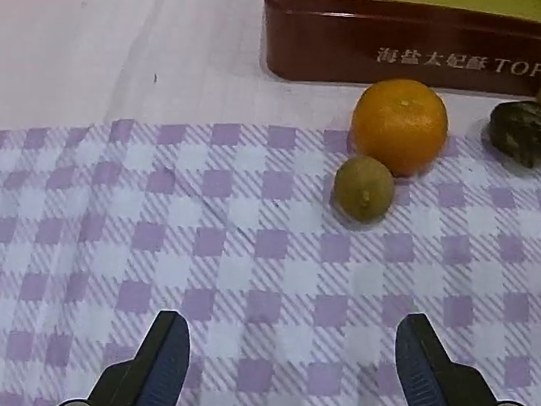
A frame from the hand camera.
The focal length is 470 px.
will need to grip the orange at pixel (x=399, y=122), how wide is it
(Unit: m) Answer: about 0.040 m
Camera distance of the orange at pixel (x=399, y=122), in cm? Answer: about 18.3 cm
